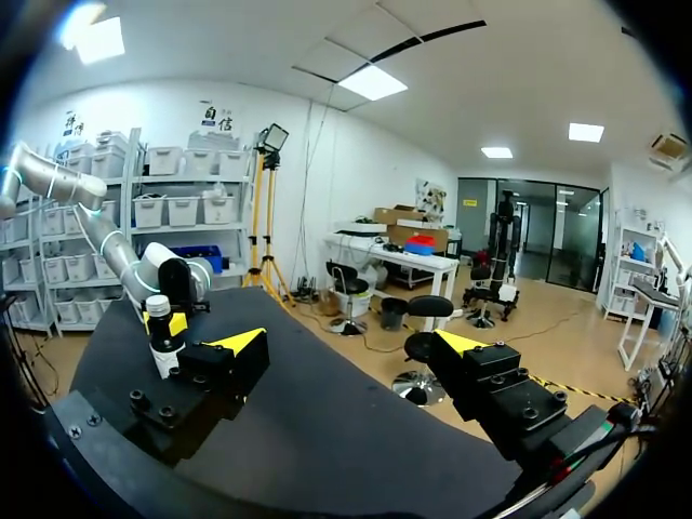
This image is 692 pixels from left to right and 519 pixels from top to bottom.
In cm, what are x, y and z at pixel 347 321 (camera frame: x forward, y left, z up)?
(214.5, 4.0, -63.5)

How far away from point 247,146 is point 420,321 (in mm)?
2673

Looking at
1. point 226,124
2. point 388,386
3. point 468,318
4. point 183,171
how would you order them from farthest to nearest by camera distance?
point 468,318, point 226,124, point 183,171, point 388,386

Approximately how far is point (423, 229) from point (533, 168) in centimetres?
339.2

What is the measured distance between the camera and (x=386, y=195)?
3.621 metres

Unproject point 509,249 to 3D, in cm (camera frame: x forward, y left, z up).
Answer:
(244.0, -204.6, 8.7)

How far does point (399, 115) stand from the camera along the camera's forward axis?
9.119 feet

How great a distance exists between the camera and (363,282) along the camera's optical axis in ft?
6.767

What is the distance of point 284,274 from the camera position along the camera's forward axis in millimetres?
2709

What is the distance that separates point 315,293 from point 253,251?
4.122ft

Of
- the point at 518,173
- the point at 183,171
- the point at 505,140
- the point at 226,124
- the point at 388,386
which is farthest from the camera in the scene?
the point at 518,173

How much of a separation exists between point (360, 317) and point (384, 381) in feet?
3.389

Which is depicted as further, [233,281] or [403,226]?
[403,226]

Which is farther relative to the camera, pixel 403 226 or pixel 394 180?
pixel 394 180

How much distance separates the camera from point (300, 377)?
0.401 m

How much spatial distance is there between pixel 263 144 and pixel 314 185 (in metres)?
1.185

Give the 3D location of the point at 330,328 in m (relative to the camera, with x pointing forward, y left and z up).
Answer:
(2.086, 0.204, -0.685)

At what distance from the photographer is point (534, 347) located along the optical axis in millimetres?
1585

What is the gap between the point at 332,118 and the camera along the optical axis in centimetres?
269.1

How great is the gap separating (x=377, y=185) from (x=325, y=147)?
108.1 centimetres

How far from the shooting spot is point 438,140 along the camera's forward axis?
11.646ft

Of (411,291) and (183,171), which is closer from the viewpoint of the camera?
(183,171)

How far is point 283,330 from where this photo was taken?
0.580 meters
